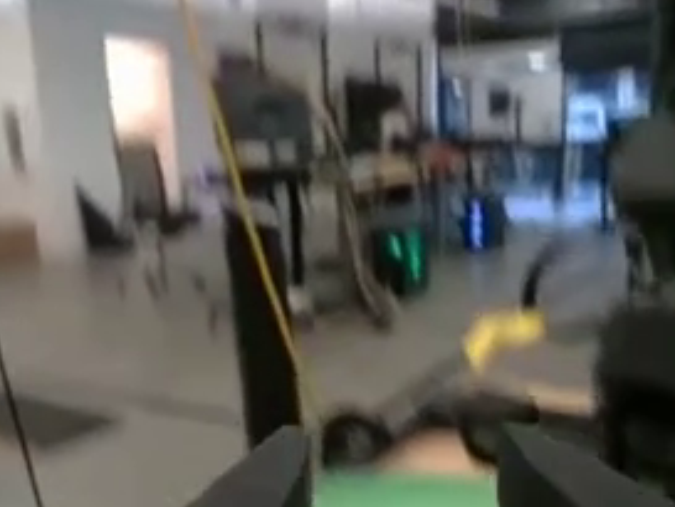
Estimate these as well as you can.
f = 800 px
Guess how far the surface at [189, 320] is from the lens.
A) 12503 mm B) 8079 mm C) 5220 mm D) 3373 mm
C)
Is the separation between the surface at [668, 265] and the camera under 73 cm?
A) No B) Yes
B)
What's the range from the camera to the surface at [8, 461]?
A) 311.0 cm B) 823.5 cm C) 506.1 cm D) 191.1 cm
A)
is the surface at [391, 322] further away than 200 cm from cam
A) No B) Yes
B)
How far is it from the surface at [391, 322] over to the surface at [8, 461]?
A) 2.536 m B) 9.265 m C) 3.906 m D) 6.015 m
A)
